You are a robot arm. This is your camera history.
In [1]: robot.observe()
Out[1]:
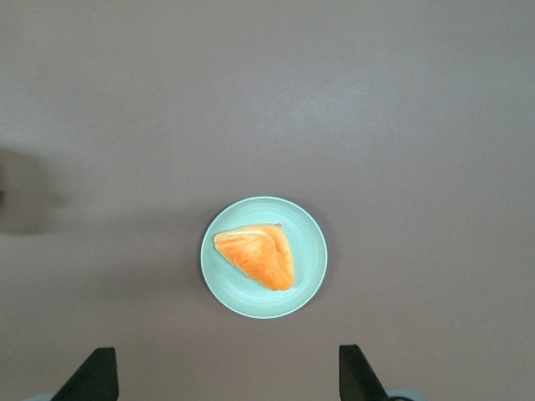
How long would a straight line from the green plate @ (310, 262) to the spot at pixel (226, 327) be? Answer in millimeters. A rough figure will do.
178
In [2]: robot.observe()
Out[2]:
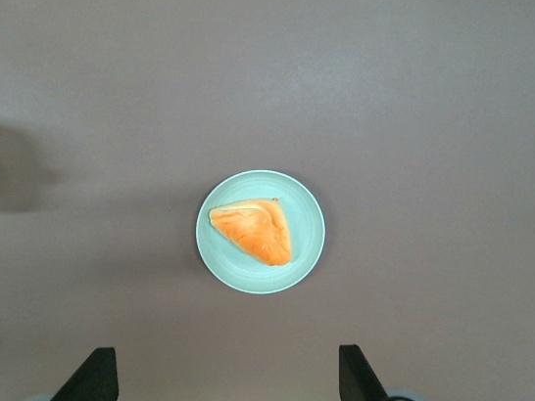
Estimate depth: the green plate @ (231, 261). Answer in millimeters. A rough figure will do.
602
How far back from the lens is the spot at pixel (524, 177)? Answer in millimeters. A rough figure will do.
604
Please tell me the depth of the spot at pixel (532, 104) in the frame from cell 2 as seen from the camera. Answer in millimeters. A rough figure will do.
584
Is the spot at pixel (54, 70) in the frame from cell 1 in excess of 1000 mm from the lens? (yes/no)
no
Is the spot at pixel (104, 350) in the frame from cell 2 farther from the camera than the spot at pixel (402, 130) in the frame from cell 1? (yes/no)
no
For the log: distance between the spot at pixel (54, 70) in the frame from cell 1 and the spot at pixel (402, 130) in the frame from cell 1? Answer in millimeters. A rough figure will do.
545
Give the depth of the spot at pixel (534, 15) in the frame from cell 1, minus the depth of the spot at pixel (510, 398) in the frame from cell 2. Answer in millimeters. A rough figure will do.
-91
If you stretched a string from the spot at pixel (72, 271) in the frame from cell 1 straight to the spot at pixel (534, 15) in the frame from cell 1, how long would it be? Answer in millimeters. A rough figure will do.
821
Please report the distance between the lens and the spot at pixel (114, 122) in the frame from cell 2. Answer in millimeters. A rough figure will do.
569
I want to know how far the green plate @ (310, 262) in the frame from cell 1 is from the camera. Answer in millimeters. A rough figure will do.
607
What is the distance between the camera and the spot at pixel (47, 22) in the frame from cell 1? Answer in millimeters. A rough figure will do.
564
